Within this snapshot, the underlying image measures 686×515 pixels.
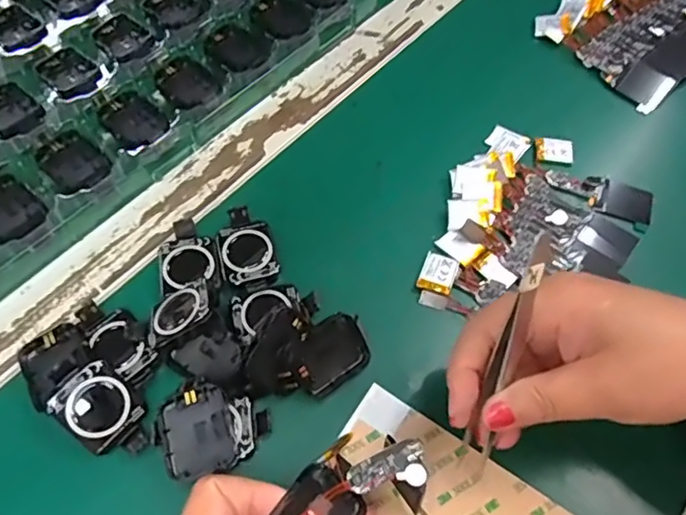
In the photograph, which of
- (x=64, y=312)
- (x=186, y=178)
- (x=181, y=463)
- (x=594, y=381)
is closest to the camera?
(x=594, y=381)

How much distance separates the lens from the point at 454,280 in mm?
332

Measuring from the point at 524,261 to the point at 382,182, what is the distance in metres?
0.103

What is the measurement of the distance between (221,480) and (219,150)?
0.215 m

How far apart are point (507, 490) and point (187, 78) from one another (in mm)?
323

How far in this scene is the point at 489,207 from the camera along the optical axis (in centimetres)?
34.7

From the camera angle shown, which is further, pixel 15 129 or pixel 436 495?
pixel 15 129

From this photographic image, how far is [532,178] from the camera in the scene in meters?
0.371

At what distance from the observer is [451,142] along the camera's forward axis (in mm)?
387

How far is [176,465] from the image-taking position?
0.265 metres

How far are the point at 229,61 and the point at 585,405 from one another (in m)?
0.318

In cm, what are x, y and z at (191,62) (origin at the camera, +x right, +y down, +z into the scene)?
(-10.7, -13.7, 39.6)

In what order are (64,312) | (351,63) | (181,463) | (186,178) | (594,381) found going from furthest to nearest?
(351,63) > (186,178) > (64,312) > (181,463) > (594,381)

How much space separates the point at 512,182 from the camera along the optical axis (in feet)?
1.202

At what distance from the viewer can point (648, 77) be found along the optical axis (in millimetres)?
416

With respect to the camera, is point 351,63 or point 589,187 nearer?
point 589,187

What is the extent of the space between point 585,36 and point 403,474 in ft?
1.227

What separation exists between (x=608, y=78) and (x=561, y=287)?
10.22 inches

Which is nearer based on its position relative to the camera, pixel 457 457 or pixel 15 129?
pixel 457 457

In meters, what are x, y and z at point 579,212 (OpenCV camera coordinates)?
(0.148, -0.028, 0.353)

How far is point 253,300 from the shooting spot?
0.313 m

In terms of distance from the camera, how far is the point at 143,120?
36.9 cm

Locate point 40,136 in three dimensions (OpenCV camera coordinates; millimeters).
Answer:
(-193, -77, 359)
